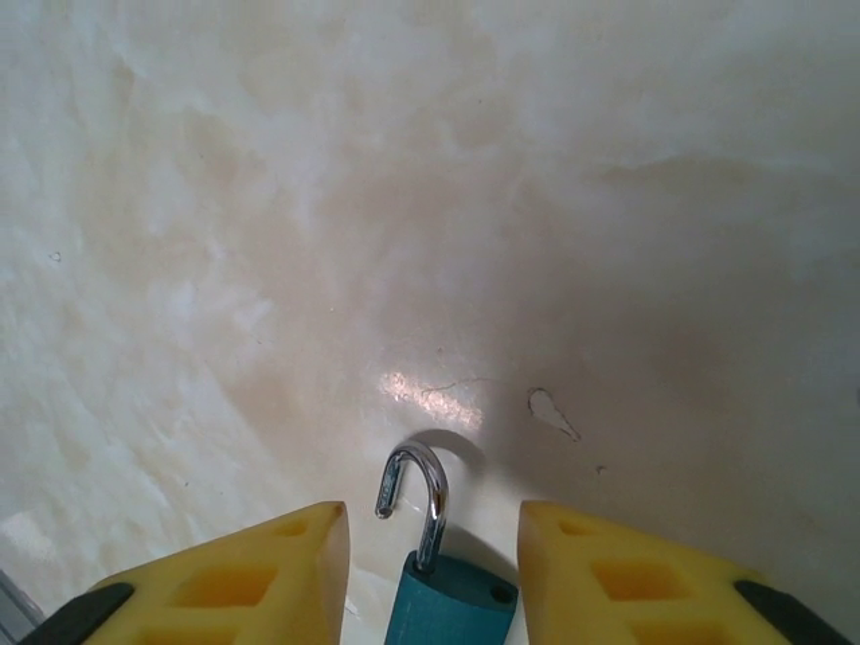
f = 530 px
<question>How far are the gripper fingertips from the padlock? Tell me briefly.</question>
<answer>The padlock is 1.0 inches away.</answer>
